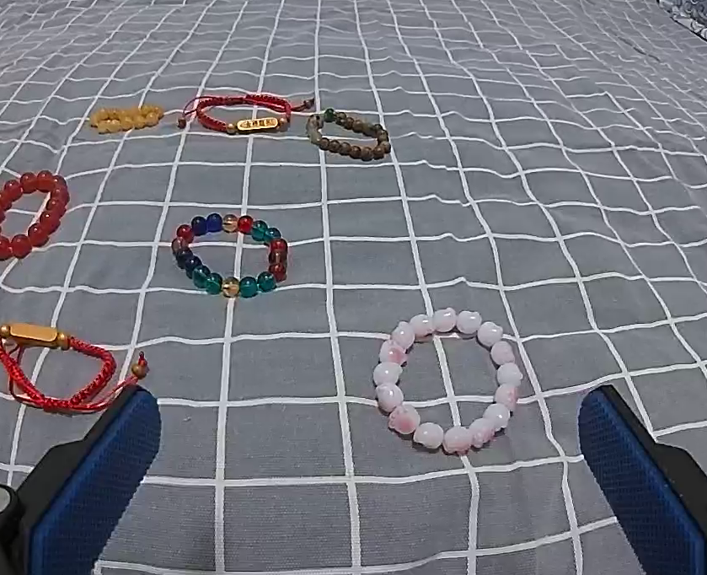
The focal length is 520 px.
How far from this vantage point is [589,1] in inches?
29.78

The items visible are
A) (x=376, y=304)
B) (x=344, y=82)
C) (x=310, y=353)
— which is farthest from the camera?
(x=344, y=82)

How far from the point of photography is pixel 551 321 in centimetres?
26.0

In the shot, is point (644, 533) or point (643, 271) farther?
point (643, 271)

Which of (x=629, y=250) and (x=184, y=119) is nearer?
(x=629, y=250)

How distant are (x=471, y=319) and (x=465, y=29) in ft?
1.592

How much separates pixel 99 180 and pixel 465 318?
25.3cm

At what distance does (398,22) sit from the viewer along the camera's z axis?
1.898ft

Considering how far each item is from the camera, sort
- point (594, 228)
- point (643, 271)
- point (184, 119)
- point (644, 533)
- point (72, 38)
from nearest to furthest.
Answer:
point (644, 533), point (643, 271), point (594, 228), point (184, 119), point (72, 38)

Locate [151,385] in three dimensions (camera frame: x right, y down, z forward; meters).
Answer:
(-0.089, 0.044, 0.215)

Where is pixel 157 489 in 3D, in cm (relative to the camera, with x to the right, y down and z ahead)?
(-7.6, 7.9, 18.1)

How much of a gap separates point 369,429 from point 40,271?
207mm

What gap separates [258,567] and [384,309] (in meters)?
0.137

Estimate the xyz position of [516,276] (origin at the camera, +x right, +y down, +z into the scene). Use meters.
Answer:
(0.091, -0.005, 0.282)

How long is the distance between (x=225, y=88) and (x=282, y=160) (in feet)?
0.388

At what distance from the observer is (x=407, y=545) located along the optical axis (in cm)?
17.8

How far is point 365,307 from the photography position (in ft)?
0.842

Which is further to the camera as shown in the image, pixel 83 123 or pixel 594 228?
pixel 83 123

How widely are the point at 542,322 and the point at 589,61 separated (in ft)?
1.398

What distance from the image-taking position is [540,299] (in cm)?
27.1

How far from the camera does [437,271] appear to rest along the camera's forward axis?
279 mm

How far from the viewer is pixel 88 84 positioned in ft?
1.335

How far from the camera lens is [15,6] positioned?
0.627 meters
